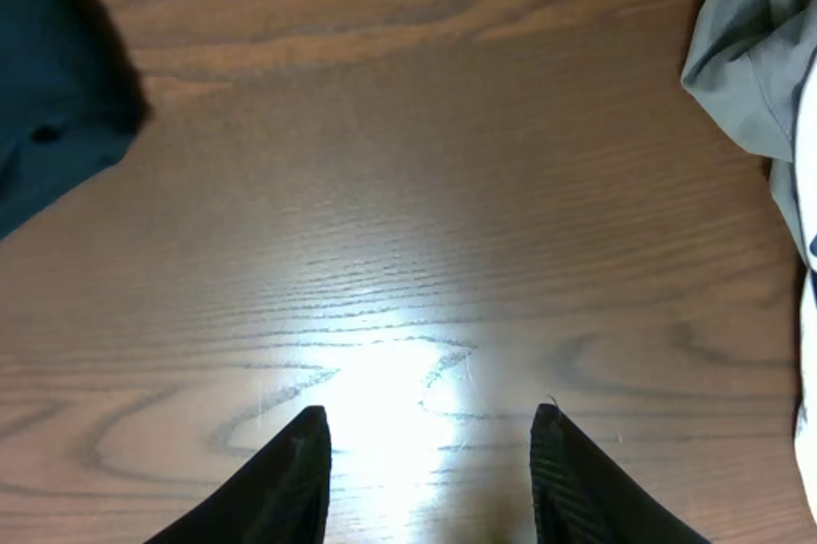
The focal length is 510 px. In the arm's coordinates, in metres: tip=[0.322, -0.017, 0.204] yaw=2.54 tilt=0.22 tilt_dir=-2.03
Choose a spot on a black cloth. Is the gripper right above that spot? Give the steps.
Black cloth: pixel (35, 101)
Going straight down, the gripper lands at: (442, 240)
Error right in the picture: about -0.229 m
Error up in the picture: about 0.078 m
Picture right, in the arm's axes = (cos(yaw), sin(yaw)) = (cos(2.54), sin(2.54)) = (-0.824, 0.566)
Picture up, in the arm's axes = (-sin(yaw), cos(yaw)) = (-0.566, -0.824)
Move = error right * picture right + error up * picture up = -0.229 * (-0.824, 0.566) + 0.078 * (-0.566, -0.824) = (0.145, -0.194) m
Goal = tip + move = (0.322, -0.017) + (0.145, -0.194) = (0.467, -0.211) m
Length of the move = sqrt(0.145^2 + (-0.194)^2) = 0.242 m
Lined up (within 0.02 m)? 0.242 >= 0.02, so no
